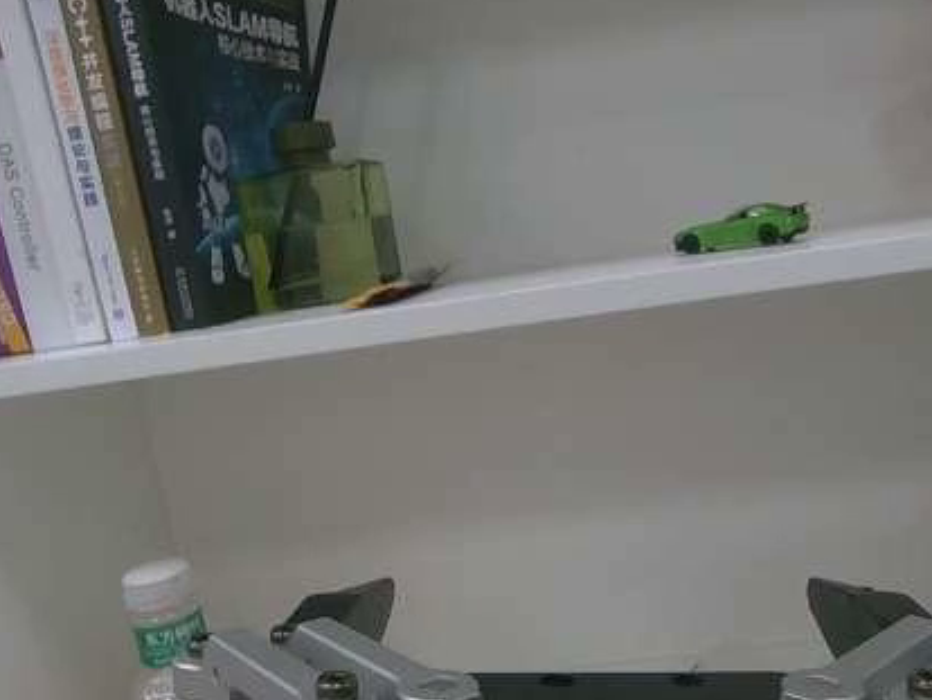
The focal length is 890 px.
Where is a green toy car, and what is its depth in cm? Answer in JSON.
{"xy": [746, 230], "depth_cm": 52.4}
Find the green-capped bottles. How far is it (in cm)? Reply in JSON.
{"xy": [167, 633], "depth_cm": 54.1}
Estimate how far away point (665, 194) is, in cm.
68.1
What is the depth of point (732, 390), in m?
0.71
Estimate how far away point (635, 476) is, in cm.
72.7
